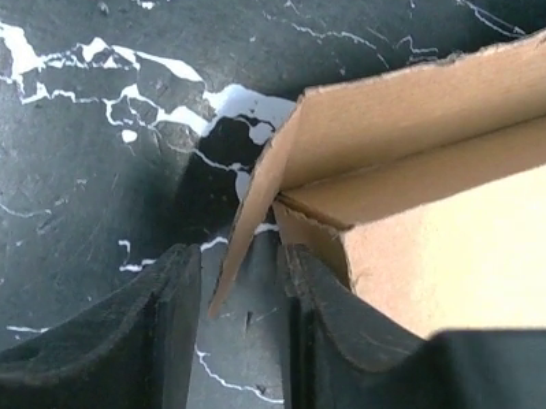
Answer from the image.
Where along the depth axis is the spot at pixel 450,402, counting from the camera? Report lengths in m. 0.036
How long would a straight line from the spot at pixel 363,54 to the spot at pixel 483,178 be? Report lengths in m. 0.070
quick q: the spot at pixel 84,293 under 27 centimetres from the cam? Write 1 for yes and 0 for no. 1
